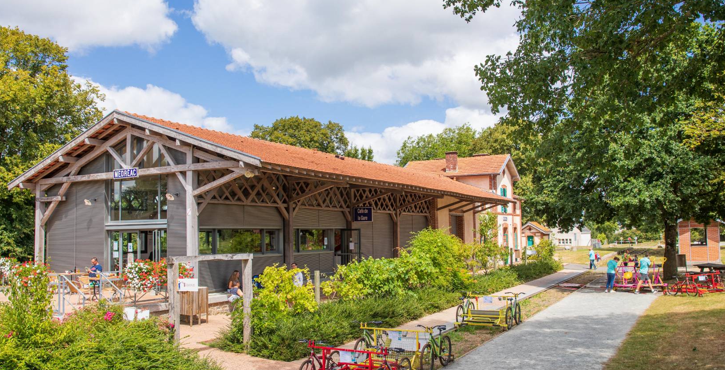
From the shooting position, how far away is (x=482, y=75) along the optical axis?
28.1ft

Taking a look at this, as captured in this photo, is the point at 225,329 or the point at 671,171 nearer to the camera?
the point at 225,329

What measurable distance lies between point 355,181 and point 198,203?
14.1ft

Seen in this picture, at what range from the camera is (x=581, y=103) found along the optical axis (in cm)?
841

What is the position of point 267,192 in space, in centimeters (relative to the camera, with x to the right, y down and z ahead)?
(-282, 22, 1591)

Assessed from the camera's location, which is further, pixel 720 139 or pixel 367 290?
pixel 720 139

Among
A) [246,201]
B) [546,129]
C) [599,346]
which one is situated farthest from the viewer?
[246,201]

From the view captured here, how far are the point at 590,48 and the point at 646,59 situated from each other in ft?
3.91

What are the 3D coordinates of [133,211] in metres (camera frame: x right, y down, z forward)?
(-6.59, 0.77, 15.41)

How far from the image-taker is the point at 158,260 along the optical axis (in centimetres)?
1456

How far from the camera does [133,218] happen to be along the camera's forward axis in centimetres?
1540

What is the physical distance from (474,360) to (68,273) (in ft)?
33.3

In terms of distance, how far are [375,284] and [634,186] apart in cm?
1216

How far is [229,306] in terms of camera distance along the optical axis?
1374cm

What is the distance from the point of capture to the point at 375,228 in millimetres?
21757

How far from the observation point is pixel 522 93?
8315 millimetres

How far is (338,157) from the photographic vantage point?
21.7 metres

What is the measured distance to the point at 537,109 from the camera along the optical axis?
329 inches

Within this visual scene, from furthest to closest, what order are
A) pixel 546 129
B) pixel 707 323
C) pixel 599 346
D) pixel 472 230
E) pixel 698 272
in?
pixel 472 230, pixel 698 272, pixel 707 323, pixel 599 346, pixel 546 129

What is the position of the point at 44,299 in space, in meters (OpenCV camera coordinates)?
(-3.80, 1.37, 6.35)

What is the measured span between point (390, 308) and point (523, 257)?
19118 mm

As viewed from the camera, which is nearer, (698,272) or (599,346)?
(599,346)

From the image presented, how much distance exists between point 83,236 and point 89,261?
2.57 ft
